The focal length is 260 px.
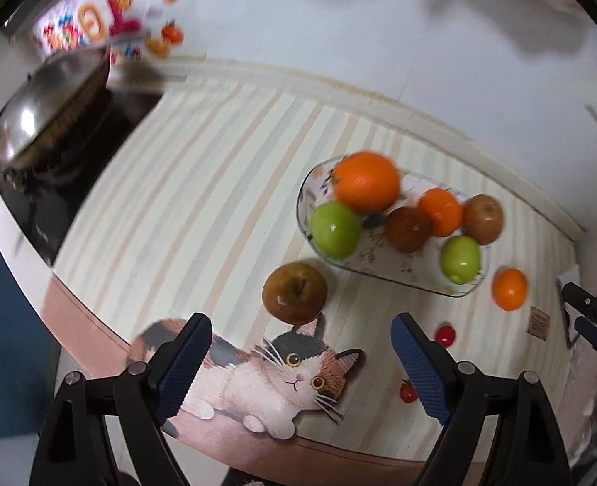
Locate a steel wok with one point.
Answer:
(45,108)

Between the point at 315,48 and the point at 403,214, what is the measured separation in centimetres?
28.9

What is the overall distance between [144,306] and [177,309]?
0.169 feet

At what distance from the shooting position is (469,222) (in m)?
0.271

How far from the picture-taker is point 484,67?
213mm

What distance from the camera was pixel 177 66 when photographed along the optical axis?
0.400 metres

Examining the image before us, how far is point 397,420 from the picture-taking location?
241mm

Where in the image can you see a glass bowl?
(386, 268)

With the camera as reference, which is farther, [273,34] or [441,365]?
[273,34]

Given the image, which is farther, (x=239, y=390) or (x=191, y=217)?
(x=191, y=217)

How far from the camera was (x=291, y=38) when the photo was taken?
1.004 ft

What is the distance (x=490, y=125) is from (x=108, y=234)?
2.042 ft

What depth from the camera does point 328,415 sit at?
24.5 cm

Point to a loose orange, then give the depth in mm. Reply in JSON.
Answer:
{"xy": [510, 289], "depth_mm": 258}

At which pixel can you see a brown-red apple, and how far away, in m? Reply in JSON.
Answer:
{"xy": [295, 292], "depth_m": 0.238}

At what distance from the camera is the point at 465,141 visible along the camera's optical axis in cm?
33.9

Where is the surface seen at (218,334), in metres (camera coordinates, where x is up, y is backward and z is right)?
(-0.106, -0.273, -0.093)

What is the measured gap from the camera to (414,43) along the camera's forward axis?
241 mm

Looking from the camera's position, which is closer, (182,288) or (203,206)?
(182,288)

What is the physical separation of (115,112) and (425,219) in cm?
61.8

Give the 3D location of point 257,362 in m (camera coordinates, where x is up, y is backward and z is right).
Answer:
(-0.136, -0.264, -0.046)
